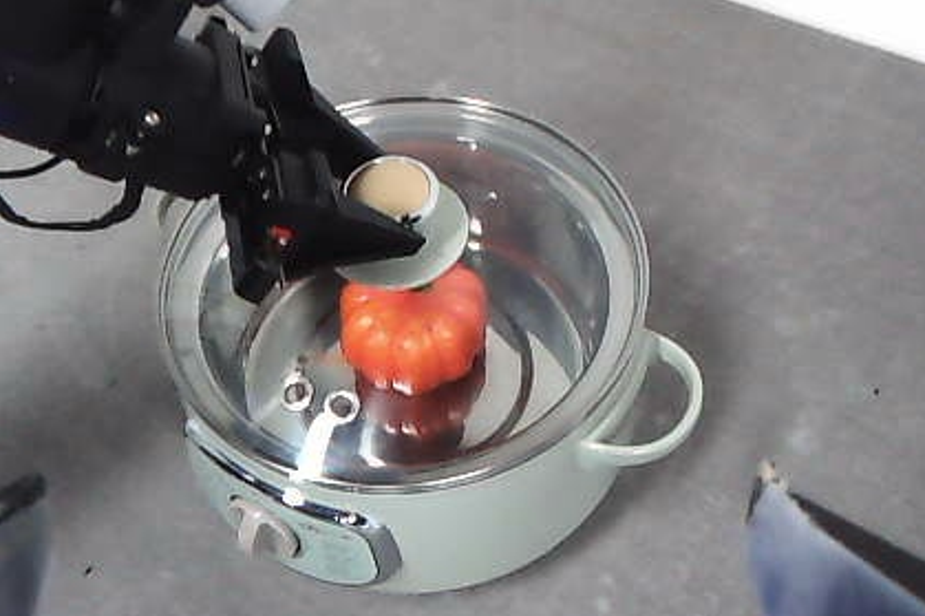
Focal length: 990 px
Query: Is the tool tip left of the lid near (566, 259)? Answer yes or no.
Result: yes
Query: For a straight-on approach to the pot near (442, 548), what lateral and vertical repositioning does the gripper need first, in centimeters? Number only. Use signs: + is right and up.
Result: (1.9, -19.8)
Query: 20 cm forward along the gripper axis — would that still leave it short of the pumpkin near (413, 330)? Answer yes or no.
Result: yes
